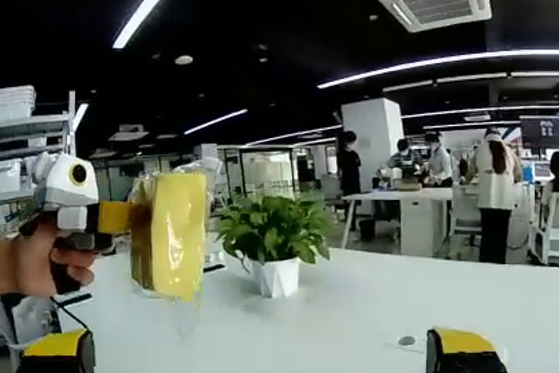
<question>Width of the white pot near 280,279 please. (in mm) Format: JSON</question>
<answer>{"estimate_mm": 131}</answer>
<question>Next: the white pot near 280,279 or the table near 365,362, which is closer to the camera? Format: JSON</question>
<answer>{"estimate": "table"}</answer>
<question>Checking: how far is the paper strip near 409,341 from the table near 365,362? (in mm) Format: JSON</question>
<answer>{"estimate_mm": 130}</answer>
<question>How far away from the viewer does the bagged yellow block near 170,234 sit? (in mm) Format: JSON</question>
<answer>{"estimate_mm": 183}</answer>
